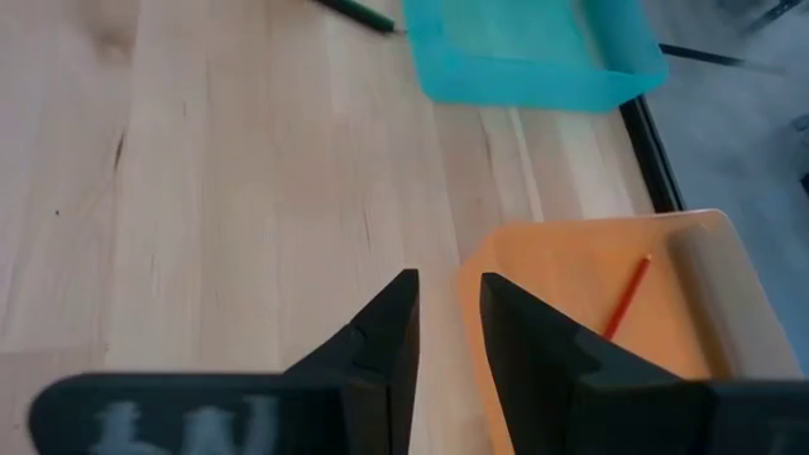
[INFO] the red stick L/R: right
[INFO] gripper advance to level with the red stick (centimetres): 26
